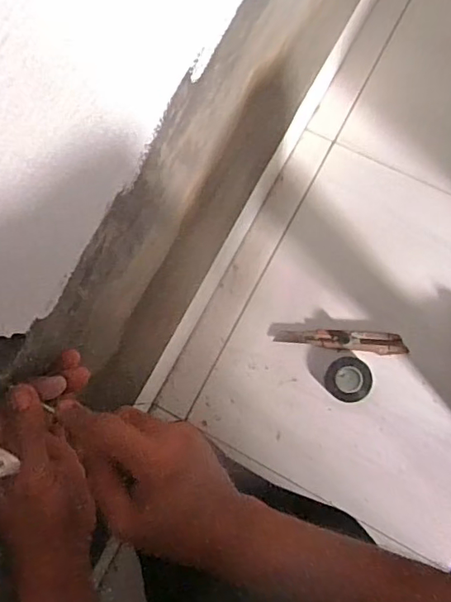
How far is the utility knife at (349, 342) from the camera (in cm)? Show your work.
Edges: (274, 335), (406, 345)
Actual size parallel to the image plane ≈ 20.1 cm
Size in pixels = √((406 − 274)² + (345 − 335)²) = 132 px
Focal length ≈ 530 px
Distance from the camera = focal length × actual size / size in pixels = 530 × 20.1 / 132 = 80.7 cm
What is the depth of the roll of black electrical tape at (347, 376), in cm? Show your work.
Edges: (323, 379), (373, 379)
Actual size parallel to the image plane ≈ 7.5 cm
Size in pixels = 373 − 323 = 50 px
Distance from the camera = focal length × actual size / size in pixels = 530 × 7.5 / 50 = 79.5 cm
